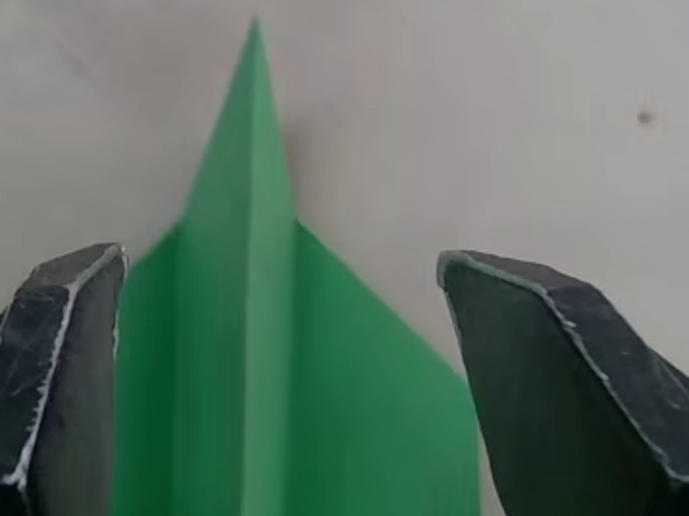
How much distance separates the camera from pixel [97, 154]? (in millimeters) ~164 mm
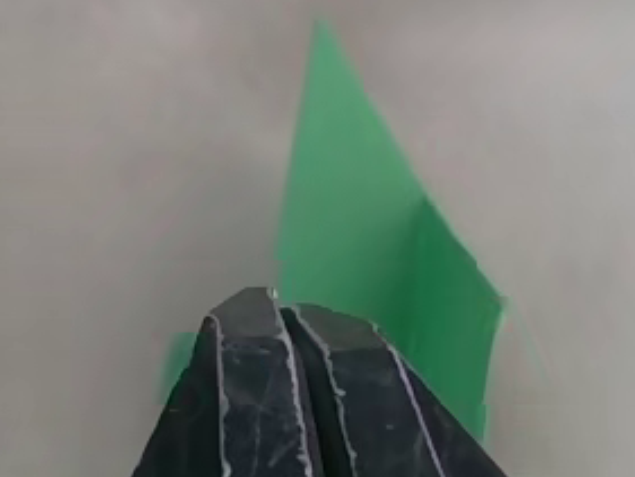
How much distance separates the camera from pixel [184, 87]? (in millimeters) ~215 mm
